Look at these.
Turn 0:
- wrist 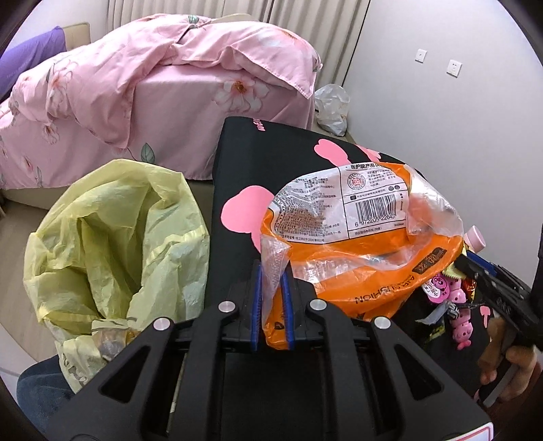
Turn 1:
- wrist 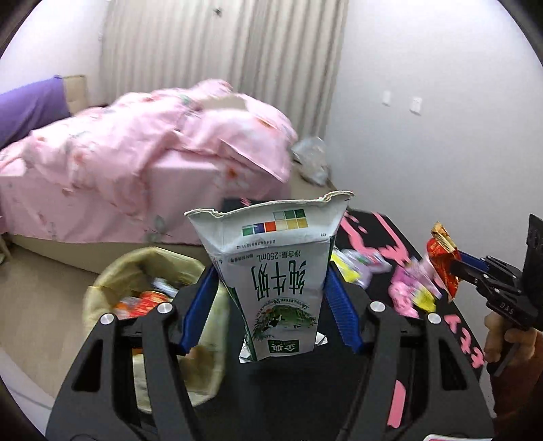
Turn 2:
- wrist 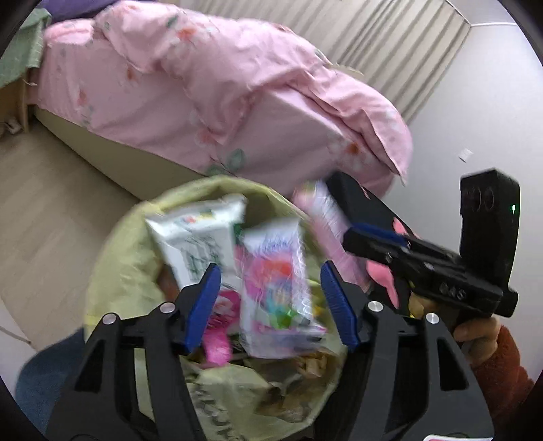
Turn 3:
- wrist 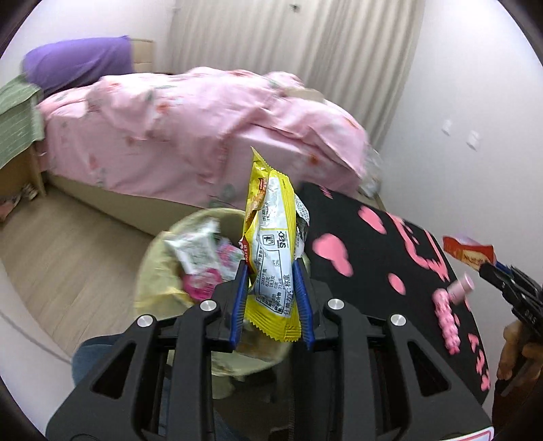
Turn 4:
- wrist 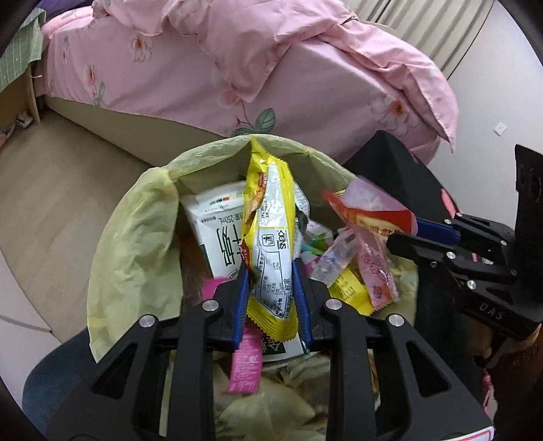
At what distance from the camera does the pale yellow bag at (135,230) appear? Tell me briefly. Estimated at 96 mm.
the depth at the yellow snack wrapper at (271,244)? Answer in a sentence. It's about 115 mm away.
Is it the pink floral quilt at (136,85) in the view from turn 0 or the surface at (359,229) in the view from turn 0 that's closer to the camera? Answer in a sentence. Pretty sure it's the surface at (359,229) in the view from turn 0.
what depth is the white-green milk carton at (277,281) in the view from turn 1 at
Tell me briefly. 107 mm or so.
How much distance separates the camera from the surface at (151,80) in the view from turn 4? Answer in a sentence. It's 391 mm away.
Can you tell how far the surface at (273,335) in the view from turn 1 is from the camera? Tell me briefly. Somewhere near 129 mm.
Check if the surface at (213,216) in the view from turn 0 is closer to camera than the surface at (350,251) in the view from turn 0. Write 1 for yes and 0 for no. 0
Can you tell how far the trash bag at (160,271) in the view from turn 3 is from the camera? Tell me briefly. Depth: 245 mm.
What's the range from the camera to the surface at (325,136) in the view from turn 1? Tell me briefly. 2157 mm from the camera.
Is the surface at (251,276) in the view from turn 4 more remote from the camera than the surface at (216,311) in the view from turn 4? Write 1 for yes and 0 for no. 1
